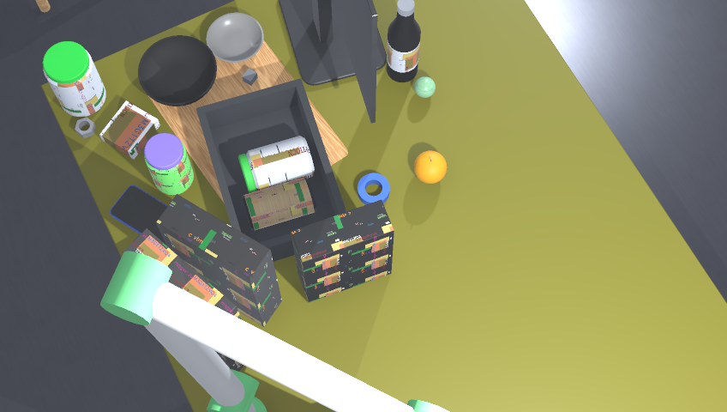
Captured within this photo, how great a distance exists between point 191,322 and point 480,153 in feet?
3.063

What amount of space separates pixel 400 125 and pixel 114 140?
0.532 meters

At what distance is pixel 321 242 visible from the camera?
71.97 inches

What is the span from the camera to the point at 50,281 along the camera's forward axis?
279.1 cm

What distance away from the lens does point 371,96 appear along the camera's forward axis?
189.1 cm

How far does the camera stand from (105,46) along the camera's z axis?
119.59 inches

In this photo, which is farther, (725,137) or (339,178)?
(725,137)

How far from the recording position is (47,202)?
2.869 m

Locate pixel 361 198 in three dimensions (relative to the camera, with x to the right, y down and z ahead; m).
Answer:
(-0.004, -0.013, 2.077)

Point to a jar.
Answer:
[74,78]

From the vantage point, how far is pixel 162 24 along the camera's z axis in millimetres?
3063

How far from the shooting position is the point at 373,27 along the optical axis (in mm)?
1688

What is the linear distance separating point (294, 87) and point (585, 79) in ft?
3.794

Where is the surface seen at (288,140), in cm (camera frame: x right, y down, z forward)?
(-13.5, -11.8, 205.8)

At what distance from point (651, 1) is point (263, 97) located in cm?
143.2

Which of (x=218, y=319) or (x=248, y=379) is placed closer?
(x=218, y=319)

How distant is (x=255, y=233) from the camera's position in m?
2.062

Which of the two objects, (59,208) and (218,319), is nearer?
(218,319)
